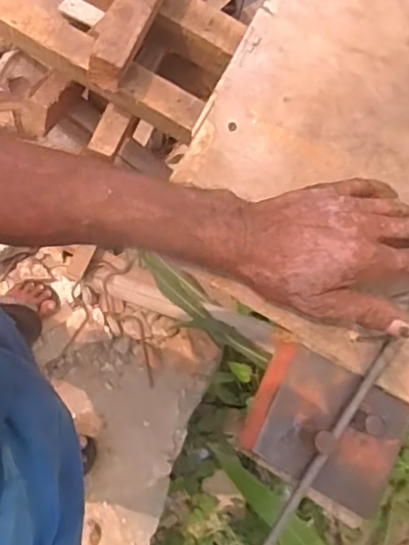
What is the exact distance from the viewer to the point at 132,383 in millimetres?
1410

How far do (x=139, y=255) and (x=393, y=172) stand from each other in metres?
0.953

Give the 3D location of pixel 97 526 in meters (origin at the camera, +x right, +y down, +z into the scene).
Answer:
(-0.255, 0.569, 1.346)

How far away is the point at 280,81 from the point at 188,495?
1.561 m

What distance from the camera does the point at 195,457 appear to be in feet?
6.063

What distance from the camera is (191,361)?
1.392 m

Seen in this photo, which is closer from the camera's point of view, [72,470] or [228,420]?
[72,470]

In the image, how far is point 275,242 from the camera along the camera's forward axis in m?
0.398

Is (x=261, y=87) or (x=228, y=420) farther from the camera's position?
(x=228, y=420)

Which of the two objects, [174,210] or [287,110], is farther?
[287,110]

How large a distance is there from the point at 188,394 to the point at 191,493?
0.520 meters

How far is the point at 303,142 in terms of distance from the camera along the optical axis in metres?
0.479

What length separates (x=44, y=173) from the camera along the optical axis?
35.0 cm

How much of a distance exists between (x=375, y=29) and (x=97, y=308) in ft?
3.296

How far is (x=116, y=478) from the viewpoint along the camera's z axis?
1392 mm

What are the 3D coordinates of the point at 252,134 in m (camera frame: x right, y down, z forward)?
(0.039, -0.118, 0.469)

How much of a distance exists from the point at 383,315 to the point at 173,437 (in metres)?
1.086

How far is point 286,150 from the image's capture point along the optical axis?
18.67 inches

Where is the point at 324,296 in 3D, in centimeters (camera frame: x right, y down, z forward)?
(7.9, 1.3, 40.9)

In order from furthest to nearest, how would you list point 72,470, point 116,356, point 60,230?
point 116,356 → point 72,470 → point 60,230

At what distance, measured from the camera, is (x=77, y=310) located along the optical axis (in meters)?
1.371

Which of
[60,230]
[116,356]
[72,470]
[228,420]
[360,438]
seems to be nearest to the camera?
[60,230]

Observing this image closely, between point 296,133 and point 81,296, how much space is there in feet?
3.245
